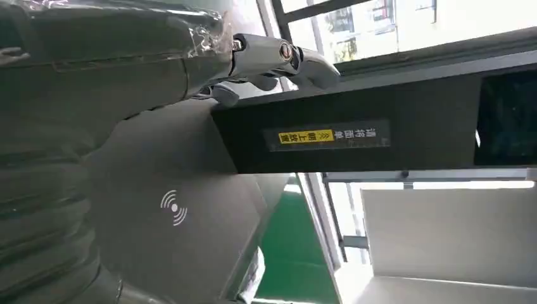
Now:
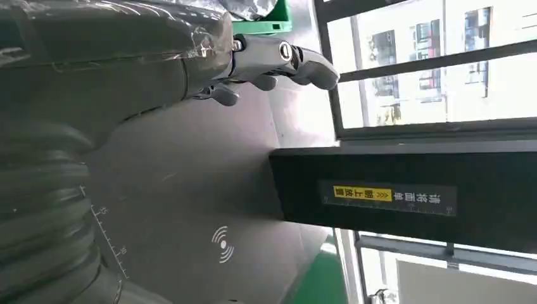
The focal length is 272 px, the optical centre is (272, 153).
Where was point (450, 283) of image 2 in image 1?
[408, 201]
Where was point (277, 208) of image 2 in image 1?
[229, 163]
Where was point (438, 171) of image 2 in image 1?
[371, 106]
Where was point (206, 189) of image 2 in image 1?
[143, 157]
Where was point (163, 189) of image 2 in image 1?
[89, 164]
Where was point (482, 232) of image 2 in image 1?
[413, 157]
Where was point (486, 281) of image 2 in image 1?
[437, 194]
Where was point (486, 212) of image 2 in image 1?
[415, 139]
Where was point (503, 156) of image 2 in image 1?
[426, 84]
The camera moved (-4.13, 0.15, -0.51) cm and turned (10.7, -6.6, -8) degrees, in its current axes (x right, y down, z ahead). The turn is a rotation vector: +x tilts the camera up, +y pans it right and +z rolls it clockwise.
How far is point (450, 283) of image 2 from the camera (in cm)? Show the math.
Same point in image 1: (408, 201)
Lens distortion: small
Corrected for the turn = (408, 201) rotated by (-10.7, 6.6, 8) degrees = (447, 285)
Shift in x = 447 − 450 = -3 px, too small to triangulate
Depth by eye ≈ 231.7 cm
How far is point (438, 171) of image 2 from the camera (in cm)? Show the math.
Same point in image 1: (371, 106)
Lens distortion: small
Corrected for the turn = (371, 106) rotated by (-10.7, 6.6, 8) degrees = (409, 173)
Shift in x = 409 − 438 = -29 px
Pixels from centre = 409 − 272 = 137 px
Depth = (focal length × move right − pixels from centre × move ahead) ÷ shift = (272 × (-4.13) − 137 × (-0.51)) ÷ (-29) = (-1123.36 − (-69.87)) ÷ (-29) = -1053.49 ÷ (-29) = 36.3 cm
